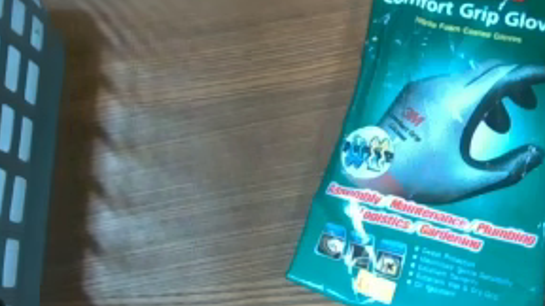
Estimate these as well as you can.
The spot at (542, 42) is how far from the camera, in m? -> Somewhere near 0.346 m.
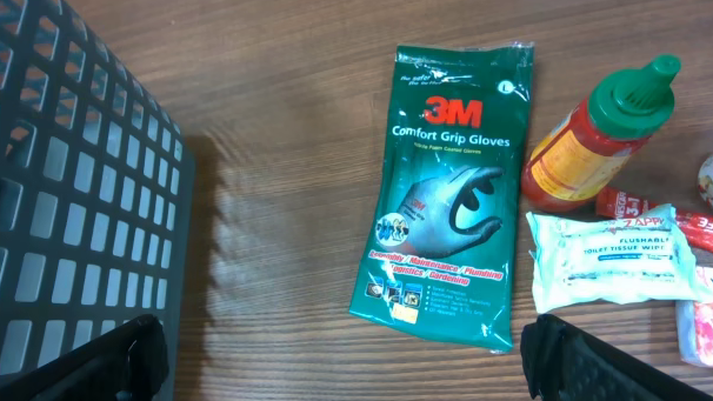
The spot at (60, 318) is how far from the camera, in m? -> Somewhere near 0.230 m.
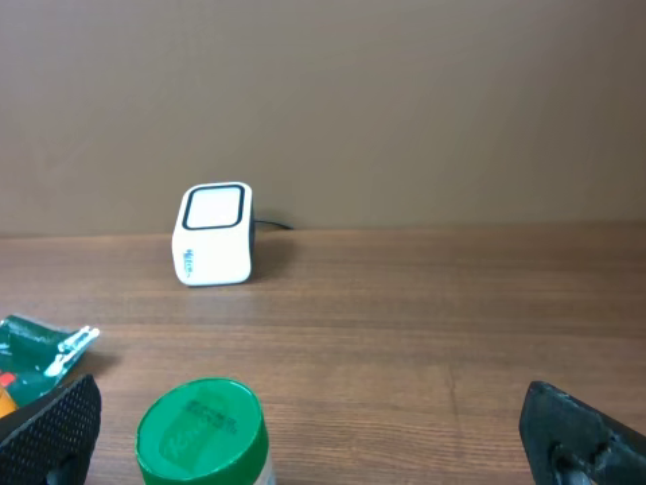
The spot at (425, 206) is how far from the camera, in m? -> Somewhere near 0.618 m.
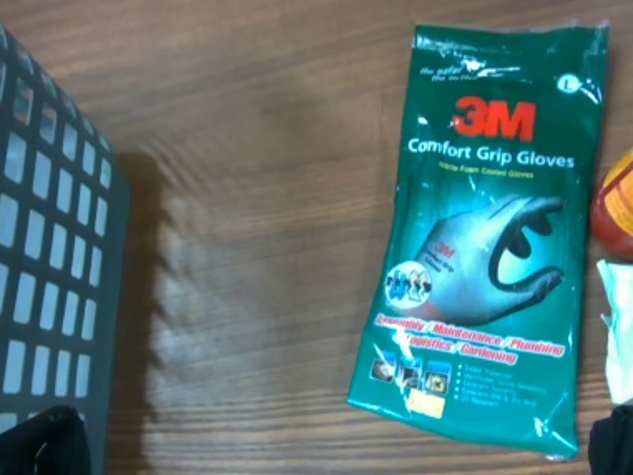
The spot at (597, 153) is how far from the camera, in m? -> Somewhere near 0.366 m.
